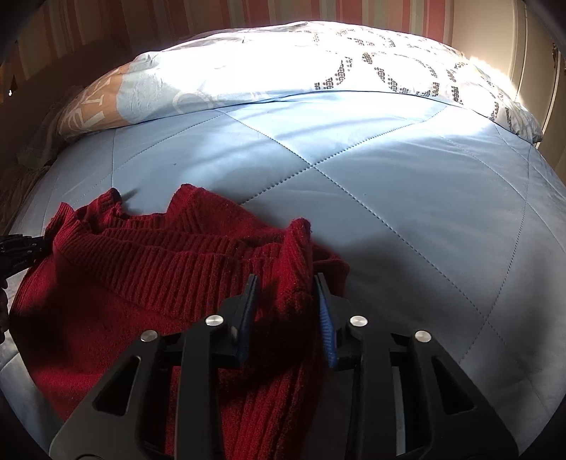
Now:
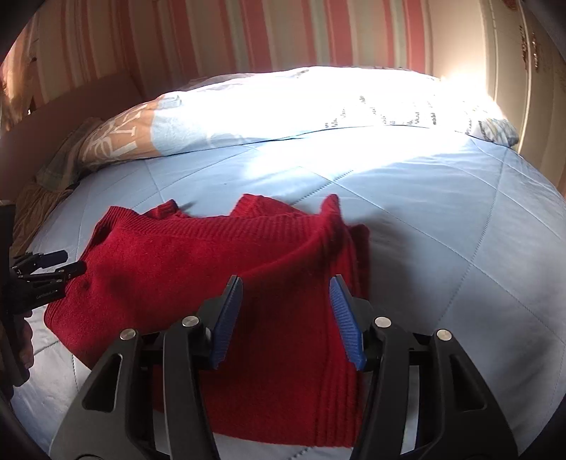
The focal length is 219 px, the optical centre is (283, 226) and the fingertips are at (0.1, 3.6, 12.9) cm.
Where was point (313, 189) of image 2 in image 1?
[282, 177]
